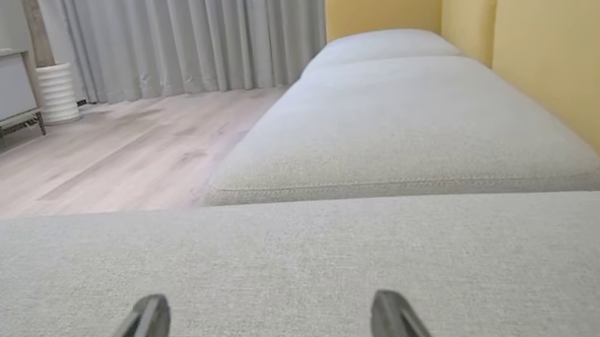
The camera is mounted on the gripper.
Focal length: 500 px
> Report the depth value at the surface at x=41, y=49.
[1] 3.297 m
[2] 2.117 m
1
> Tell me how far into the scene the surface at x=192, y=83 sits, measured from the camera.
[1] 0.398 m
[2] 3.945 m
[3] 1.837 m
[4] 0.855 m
2
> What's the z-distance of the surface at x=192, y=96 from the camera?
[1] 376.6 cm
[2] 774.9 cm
1
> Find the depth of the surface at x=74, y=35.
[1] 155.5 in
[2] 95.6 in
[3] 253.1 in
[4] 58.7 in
1
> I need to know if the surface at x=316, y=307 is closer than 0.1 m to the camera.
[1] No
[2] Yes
1
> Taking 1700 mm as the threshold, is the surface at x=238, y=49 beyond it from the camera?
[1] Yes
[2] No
1
